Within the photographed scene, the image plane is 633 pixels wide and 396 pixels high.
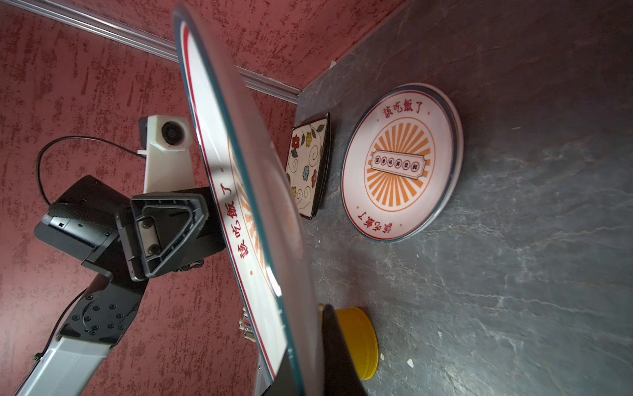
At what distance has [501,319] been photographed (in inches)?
7.85

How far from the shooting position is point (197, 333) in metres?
0.667

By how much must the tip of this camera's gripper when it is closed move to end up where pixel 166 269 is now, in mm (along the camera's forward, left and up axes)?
(88, 119, -8)

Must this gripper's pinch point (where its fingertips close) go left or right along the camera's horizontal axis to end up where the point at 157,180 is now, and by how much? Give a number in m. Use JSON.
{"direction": "left", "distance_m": 0.147}

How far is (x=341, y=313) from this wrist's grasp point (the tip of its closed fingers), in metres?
0.274

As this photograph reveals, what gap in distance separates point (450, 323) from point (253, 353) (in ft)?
2.375

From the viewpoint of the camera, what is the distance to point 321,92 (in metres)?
0.579

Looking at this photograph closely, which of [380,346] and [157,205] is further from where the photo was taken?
[380,346]

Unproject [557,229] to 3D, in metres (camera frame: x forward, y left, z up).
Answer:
(0.176, -0.194, -0.028)

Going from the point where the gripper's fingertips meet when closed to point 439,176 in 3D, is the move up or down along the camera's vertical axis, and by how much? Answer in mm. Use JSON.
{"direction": "up", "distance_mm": 68}

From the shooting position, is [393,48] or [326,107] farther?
[326,107]

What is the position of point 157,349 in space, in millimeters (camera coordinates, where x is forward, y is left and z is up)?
(621, 435, -412)

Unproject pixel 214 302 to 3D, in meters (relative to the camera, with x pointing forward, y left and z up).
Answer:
(0.686, 0.303, -0.318)

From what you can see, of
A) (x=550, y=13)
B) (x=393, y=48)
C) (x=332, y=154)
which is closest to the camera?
(x=550, y=13)

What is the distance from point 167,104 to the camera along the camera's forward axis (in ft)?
2.014

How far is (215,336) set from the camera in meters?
0.691

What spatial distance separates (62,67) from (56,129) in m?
0.136

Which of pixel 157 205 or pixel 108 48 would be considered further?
pixel 108 48

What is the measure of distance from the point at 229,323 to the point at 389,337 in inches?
23.13

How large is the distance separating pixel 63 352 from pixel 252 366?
25.18 inches

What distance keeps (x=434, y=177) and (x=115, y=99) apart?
29.08 inches

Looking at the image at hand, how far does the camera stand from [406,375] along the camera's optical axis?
0.274m

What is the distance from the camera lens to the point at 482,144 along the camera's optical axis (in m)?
0.231

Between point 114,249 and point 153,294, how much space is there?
452mm

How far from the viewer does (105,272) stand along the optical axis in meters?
0.249

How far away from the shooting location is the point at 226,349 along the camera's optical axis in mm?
707

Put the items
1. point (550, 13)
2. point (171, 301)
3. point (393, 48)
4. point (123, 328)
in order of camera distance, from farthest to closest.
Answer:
point (171, 301) → point (393, 48) → point (123, 328) → point (550, 13)
